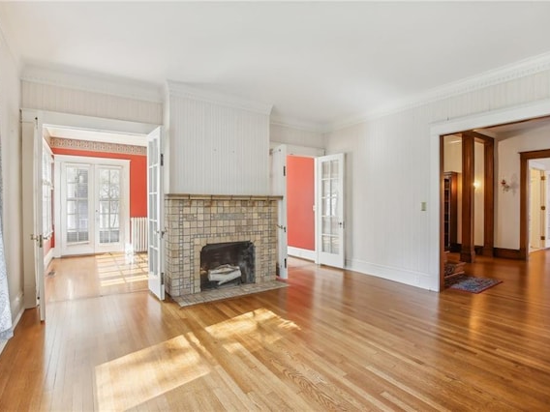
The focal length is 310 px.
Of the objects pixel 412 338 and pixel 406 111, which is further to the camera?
pixel 406 111

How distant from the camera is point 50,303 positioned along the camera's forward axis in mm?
3944

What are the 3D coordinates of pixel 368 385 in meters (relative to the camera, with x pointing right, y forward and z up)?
(0.65, 2.14, -1.24)

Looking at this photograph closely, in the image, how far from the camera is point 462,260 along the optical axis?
6628 mm

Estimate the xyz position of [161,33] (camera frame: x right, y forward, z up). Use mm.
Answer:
(-1086, 3002, 1652)

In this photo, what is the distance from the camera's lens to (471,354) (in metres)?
2.54

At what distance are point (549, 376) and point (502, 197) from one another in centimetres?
600

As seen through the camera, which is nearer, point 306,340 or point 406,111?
point 306,340

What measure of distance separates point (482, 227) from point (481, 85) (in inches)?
185

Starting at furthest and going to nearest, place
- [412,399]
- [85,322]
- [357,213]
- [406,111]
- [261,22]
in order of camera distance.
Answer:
[357,213] > [406,111] > [85,322] > [261,22] > [412,399]

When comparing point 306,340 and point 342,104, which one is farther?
point 342,104

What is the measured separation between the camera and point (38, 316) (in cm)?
345

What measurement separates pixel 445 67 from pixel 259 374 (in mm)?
3863

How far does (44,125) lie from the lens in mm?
3803

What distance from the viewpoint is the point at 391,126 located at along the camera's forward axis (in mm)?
5035

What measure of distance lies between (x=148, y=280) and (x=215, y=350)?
2509 mm

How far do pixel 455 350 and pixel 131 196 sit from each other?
7.70 meters

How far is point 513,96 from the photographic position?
3.62 meters

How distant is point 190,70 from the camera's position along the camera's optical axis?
380 centimetres

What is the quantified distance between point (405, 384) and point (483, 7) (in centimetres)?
303

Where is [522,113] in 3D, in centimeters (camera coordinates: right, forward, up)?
(283, 352, 106)

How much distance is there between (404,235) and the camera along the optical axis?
4.84 metres

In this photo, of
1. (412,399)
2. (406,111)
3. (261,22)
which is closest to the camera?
(412,399)
